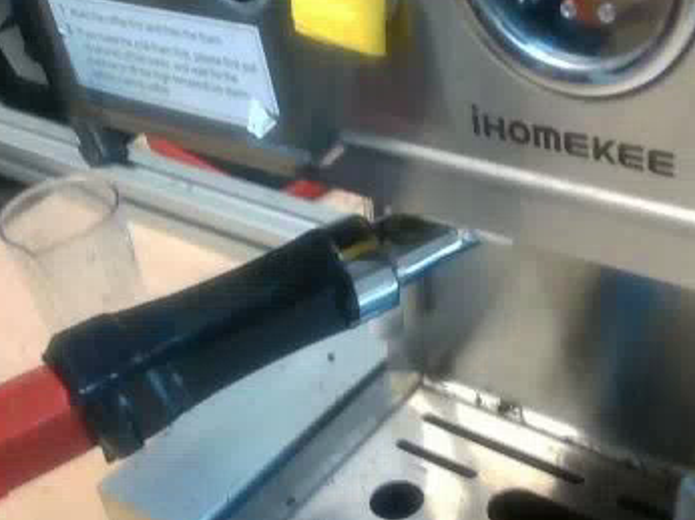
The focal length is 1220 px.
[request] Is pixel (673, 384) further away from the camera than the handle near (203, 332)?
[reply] Yes
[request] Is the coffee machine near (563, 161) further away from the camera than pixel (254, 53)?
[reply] No
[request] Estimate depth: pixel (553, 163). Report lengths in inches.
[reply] Around 8.6 inches
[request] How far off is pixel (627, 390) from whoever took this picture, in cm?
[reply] Around 40.9 centimeters
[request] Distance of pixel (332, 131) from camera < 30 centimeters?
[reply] Yes
